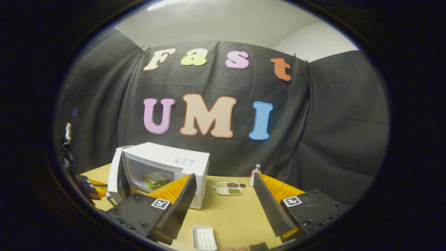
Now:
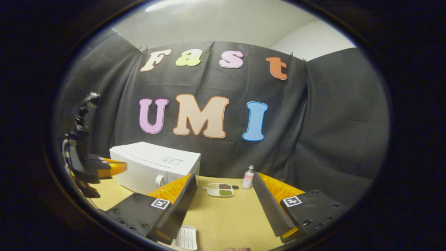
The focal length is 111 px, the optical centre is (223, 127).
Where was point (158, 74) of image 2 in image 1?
[162, 73]
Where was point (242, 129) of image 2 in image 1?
[248, 129]
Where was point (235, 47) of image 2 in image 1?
[240, 47]
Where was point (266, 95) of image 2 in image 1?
[271, 95]
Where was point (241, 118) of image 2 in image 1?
[248, 118]
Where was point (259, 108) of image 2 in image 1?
[264, 108]
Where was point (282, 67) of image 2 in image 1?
[286, 68]
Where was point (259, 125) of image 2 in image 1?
[265, 124]
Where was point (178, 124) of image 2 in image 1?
[186, 124]
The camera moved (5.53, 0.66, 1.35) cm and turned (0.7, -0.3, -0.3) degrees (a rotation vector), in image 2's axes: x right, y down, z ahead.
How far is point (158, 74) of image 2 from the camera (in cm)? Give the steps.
In image 1: (162, 73)
Lens distortion: too large to triangulate
Estimated depth ≈ 72.1 cm
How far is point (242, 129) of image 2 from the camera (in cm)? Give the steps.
In image 1: (248, 129)
Lens distortion: small
Without the rotation = (248, 129) rotated by (-0.7, 0.3, 0.3) degrees = (249, 130)
Shift in x = 249 - 242 = 7 px, too small to triangulate
Estimated depth ≈ 76.1 cm
